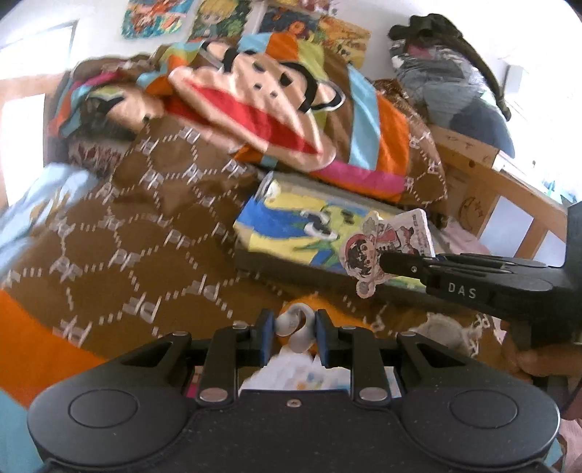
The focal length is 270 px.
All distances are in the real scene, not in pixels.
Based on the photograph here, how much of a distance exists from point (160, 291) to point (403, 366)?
23.7cm

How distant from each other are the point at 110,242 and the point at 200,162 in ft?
0.698

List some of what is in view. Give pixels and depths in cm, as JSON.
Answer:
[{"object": "wooden bed rail", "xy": [501, 181], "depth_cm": 57.2}, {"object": "brown patterned blanket", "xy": [145, 236], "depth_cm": 30.0}, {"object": "monkey-face blanket", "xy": [262, 109], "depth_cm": 46.3}, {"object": "orange strap", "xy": [342, 316], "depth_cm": 29.2}]

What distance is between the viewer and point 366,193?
538 millimetres

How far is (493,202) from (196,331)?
0.777 meters

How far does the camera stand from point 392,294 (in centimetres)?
32.4

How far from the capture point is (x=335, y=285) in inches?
12.52

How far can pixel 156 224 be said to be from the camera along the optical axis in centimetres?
32.6

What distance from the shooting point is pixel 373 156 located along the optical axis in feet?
1.730

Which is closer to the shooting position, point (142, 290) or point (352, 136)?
point (142, 290)

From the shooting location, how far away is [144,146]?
0.370 meters

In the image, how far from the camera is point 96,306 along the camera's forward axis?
19.5cm

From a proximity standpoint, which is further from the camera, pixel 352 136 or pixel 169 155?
pixel 352 136

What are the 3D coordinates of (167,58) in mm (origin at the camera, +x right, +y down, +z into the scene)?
(-259, -391, 406)

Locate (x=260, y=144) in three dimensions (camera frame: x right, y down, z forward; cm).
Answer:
(-6.3, -20.0, 48.2)

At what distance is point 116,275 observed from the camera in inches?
9.23

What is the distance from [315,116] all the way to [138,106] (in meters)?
0.345

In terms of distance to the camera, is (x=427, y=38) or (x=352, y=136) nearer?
(x=352, y=136)
